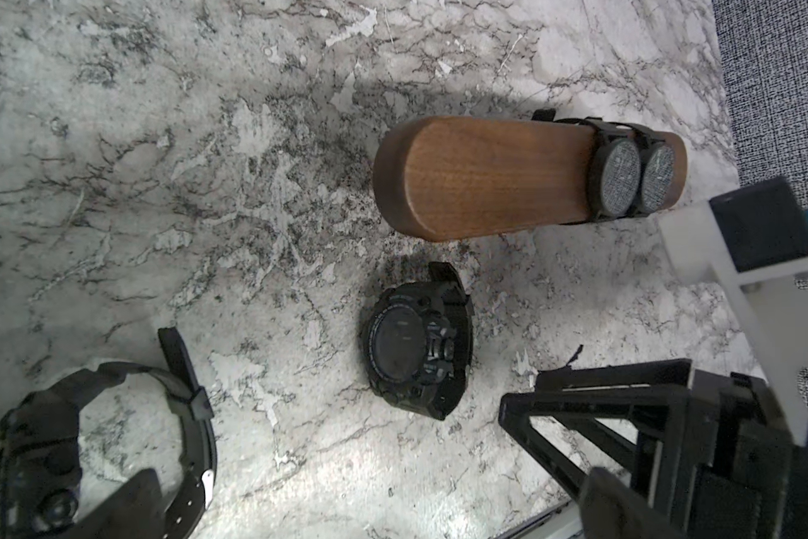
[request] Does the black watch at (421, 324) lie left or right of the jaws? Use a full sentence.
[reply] Relative to my fingers, the black watch at (421, 324) is on my right.
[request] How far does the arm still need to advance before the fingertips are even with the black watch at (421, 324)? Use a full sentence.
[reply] Counting only the direction the gripper points, the black watch at (421, 324) is ahead of the jaw tips by 10.7cm.
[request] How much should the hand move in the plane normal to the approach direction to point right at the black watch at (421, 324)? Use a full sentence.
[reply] To line the gripper up with the black watch at (421, 324) in its own frame, it should move 2.8cm to the right and 3.6cm down.
